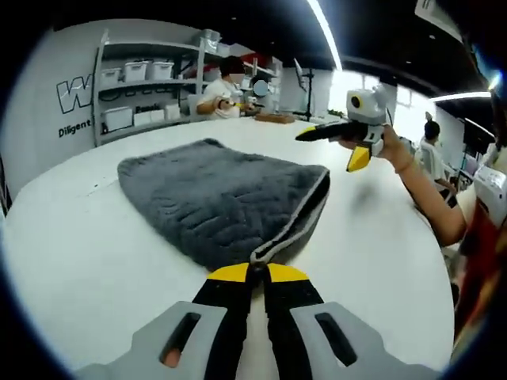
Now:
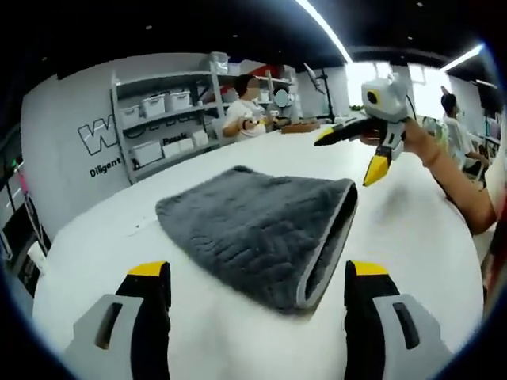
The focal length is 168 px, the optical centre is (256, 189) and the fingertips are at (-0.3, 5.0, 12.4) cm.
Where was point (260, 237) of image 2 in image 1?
[231, 205]
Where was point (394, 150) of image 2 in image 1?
[374, 144]
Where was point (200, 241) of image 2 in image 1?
[163, 204]
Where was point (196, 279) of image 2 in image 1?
[154, 247]
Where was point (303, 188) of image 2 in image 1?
[276, 167]
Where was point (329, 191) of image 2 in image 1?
[307, 172]
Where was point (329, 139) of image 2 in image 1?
[310, 136]
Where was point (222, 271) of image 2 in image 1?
[183, 240]
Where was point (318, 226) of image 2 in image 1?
[291, 203]
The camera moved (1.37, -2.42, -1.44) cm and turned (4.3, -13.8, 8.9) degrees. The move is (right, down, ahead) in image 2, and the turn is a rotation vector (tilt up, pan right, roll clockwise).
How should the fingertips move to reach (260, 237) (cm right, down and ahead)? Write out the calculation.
In image 1: (231, 205)
Lens distortion: too large to triangulate
Estimated depth ≈ 17.7 cm
Right of the camera = (x − centre x) × depth ÷ focal length = (260 − 256) × 17.7 ÷ 168 = 0.4 cm
Down from the camera = (y − centre y) × depth ÷ focal length = (237 − 189) × 17.7 ÷ 168 = 5.1 cm
From the fingertips = (right, down, depth) − fingertips = (0.4, 5.1, 17.7) − (-0.3, 5.0, 12.4) = (0.7, 0.1, 5.3) cm
If I closed now, would that point be between the fingertips? no
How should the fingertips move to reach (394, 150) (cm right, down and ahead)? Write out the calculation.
In image 1: (374, 144)
Lens distortion: too large to triangulate
Estimated depth ≈ 17.1 cm
Right of the camera ≈ 19.2 cm
Down from the camera ≈ -5.5 cm
From the fingertips = (right, down, depth) − fingertips = (19.2, -5.5, 17.1) − (-0.3, 5.0, 12.4) = (19.5, -10.5, 4.7) cm
If I closed now, would that point be between the fingertips? no
